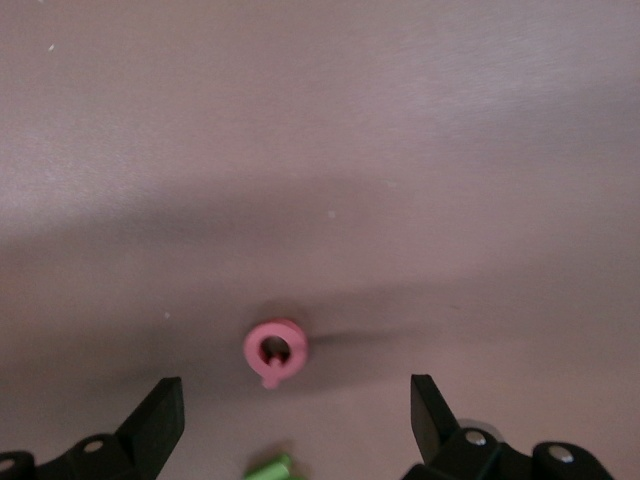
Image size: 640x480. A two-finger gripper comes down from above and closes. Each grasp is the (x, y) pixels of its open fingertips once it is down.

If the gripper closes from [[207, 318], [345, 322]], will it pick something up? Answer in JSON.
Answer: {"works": false, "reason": "slips"}

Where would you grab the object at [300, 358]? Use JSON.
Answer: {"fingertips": [[227, 332], [324, 361]]}

